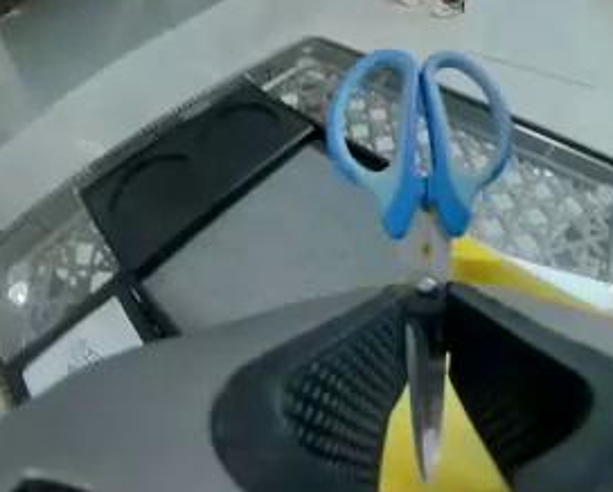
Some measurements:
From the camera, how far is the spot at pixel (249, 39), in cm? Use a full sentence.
The spot at pixel (249, 39) appears at a camera distance of 180.3 cm.
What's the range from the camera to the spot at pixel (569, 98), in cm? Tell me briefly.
The spot at pixel (569, 98) sits 125.4 cm from the camera.
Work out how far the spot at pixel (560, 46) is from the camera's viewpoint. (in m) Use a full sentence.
The spot at pixel (560, 46) appears at a camera distance of 1.484 m.
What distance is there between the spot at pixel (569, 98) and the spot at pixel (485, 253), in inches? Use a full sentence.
Taking depth into account, the spot at pixel (569, 98) and the spot at pixel (485, 253) are 66.1 in apart.
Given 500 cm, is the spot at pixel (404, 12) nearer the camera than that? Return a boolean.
True
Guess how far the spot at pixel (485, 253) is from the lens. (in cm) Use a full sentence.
The spot at pixel (485, 253) appears at a camera distance of 26.1 cm.
